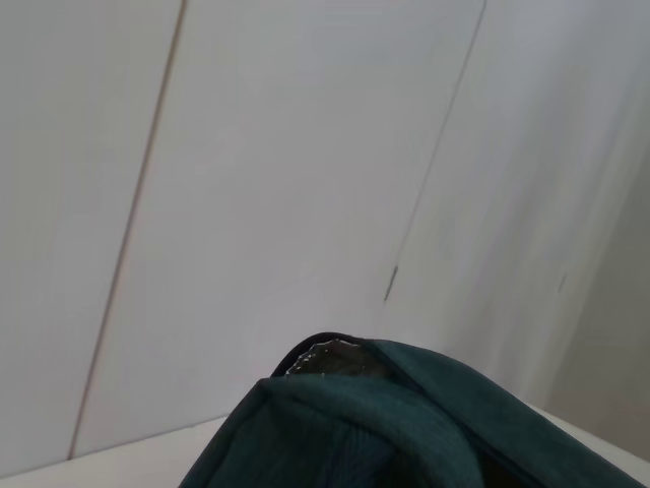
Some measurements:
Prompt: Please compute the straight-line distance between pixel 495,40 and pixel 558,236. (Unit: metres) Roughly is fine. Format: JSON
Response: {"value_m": 0.57}

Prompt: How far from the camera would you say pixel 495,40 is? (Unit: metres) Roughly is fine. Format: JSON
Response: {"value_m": 0.69}

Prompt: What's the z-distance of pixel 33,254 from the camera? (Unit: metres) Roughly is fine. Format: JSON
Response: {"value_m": 0.35}

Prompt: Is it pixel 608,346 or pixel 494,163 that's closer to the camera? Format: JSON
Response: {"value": "pixel 494,163"}

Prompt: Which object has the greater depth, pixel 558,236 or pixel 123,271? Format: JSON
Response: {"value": "pixel 558,236"}

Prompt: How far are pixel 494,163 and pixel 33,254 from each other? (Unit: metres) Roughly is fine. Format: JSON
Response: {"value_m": 0.61}

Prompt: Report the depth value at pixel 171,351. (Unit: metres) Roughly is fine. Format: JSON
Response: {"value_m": 0.47}

